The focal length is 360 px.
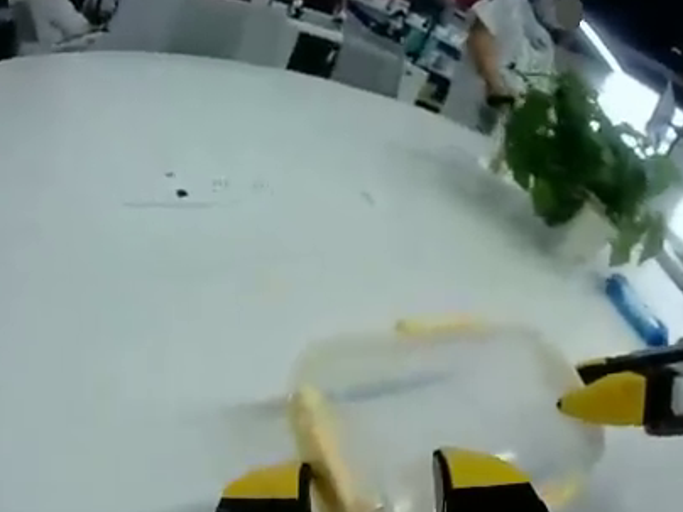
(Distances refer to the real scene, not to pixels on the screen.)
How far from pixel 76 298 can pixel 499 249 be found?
47.0 centimetres

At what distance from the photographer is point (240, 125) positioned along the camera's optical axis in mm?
451

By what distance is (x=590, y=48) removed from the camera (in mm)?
3706

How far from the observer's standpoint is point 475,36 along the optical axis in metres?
1.064

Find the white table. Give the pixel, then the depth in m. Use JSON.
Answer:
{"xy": [76, 274], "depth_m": 0.194}

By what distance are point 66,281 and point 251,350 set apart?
0.138 meters

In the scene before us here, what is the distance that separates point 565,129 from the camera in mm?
440

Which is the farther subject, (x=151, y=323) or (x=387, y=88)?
(x=387, y=88)

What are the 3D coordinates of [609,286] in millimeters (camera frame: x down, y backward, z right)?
(45, -536, 502)

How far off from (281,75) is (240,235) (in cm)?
63.0

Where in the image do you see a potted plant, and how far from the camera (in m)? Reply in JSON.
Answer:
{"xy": [582, 157], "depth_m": 0.426}

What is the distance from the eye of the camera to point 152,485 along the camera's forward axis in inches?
4.94

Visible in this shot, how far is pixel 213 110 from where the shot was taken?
1.517 feet

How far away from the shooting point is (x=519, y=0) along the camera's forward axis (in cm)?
101.1

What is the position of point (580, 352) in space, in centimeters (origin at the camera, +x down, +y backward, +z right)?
(10.9, -34.5, 28.2)

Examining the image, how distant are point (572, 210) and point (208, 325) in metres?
0.529

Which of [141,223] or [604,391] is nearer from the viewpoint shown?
[604,391]

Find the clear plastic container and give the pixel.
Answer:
(440,421)

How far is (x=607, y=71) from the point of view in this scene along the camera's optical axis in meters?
3.759

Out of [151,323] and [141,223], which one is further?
[141,223]
